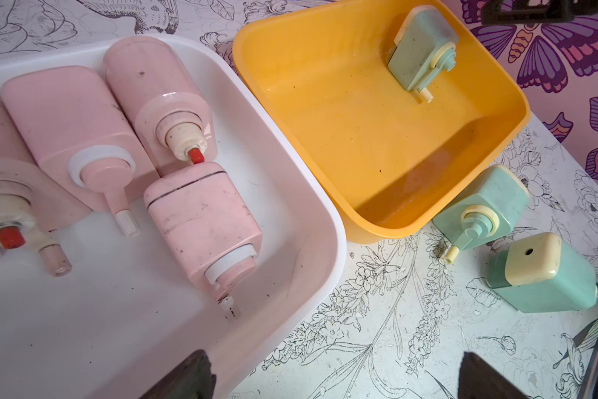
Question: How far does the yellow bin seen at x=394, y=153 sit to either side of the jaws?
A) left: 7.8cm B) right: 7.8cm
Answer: B

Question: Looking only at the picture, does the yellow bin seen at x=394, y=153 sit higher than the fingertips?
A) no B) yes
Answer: B

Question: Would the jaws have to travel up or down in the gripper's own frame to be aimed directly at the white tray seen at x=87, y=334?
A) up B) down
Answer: B

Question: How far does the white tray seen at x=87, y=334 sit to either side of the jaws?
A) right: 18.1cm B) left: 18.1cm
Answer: B

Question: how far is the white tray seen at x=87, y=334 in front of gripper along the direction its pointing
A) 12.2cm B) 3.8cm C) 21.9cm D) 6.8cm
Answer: D

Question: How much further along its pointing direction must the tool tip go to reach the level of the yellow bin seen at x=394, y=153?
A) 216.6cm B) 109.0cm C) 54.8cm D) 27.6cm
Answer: D

